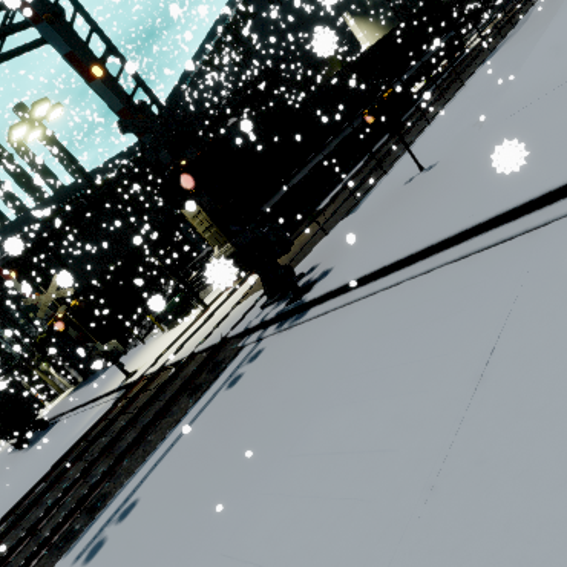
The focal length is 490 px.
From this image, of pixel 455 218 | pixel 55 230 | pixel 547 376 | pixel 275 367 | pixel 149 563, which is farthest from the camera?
pixel 55 230

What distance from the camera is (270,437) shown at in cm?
676

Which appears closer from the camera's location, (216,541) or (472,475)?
(472,475)

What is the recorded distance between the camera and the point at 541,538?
2828 millimetres

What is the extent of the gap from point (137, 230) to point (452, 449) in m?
19.0

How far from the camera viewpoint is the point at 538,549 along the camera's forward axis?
2.78m

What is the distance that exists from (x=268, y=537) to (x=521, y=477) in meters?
2.65

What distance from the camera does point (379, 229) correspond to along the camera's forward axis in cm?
1138

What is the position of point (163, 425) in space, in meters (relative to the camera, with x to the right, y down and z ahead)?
(-2.81, 3.35, 11.09)

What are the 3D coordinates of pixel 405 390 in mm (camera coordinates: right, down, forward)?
(1366, 1219, 5368)

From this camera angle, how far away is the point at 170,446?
31.6 feet

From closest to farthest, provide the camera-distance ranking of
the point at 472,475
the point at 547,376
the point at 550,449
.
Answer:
the point at 550,449 → the point at 472,475 → the point at 547,376

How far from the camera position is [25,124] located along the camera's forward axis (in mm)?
19624

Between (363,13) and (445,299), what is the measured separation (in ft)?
148

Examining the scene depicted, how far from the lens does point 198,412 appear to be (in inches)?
404

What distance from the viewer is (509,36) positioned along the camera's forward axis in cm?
2793

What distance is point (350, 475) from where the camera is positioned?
4.70m

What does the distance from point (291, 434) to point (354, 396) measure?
41.3 inches

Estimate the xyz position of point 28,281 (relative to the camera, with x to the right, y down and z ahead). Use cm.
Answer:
(-1613, 8, 3143)

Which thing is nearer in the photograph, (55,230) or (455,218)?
(455,218)

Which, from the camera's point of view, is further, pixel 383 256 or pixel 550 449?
pixel 383 256

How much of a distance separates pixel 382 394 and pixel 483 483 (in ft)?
7.13

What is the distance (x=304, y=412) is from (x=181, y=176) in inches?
224
